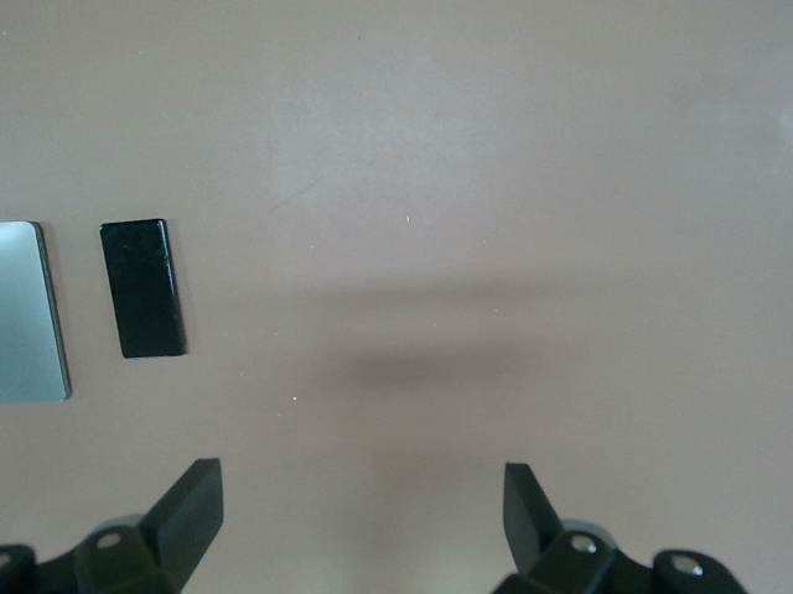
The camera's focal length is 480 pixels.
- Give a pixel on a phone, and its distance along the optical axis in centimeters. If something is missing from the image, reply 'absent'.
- 144,286, 54.2 centimetres
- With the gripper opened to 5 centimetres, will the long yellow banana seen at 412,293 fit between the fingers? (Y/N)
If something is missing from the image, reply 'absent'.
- absent
